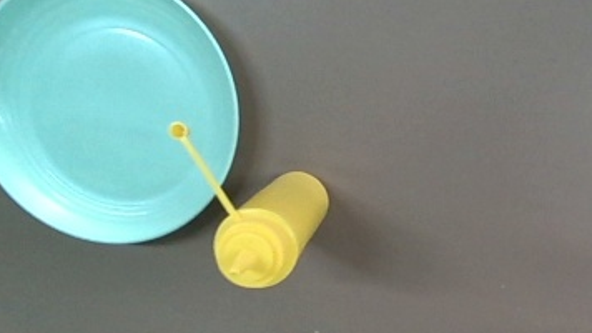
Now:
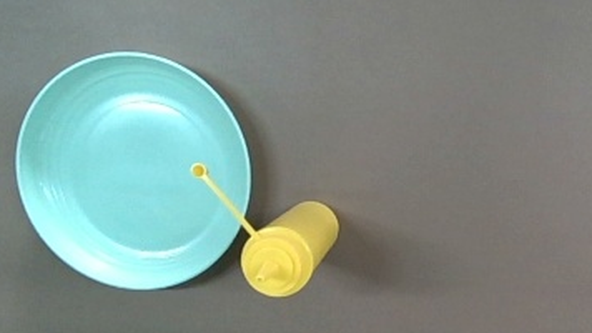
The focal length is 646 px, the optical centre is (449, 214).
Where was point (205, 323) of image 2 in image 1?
[164, 287]
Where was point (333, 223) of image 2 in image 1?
[323, 202]
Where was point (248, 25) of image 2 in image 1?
out of view
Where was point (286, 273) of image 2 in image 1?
[265, 266]
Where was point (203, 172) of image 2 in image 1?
[183, 132]
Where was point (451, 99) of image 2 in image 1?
[476, 83]
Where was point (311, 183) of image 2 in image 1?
[305, 152]
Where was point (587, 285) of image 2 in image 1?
[590, 309]
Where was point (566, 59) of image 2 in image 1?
out of view
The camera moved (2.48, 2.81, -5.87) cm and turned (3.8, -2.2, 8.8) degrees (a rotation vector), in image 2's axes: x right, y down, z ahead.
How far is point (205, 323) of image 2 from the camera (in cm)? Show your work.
In image 1: (164, 287)
Lens distortion: small
Without the rotation = (164, 287) rotated by (-3.8, 2.2, -8.8) degrees = (208, 370)
Disparity in y = 370 - 323 = 47 px
Pixels from centre = 370 - 214 = 156 px
Depth = (focal length × move down - pixels from centre × move ahead) / disparity = (646 × 2.81 - 156 × (-5.87)) / 47 = (1815.26 - (-915.72)) / 47 = 2730.98 / 47 = 58.1 cm
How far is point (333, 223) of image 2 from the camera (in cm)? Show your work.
In image 1: (323, 202)
Lens distortion: small
Without the rotation = (323, 202) rotated by (-3.8, 2.2, -8.8) degrees = (351, 262)
Disparity in y = 262 - 223 = 39 px
Pixels from centre = 262 - 214 = 48 px
Depth = (focal length × move down - pixels from centre × move ahead) / disparity = (646 × 2.81 - 48 × (-5.87)) / 39 = (1815.26 - (-281.76)) / 39 = 2097.02 / 39 = 53.8 cm
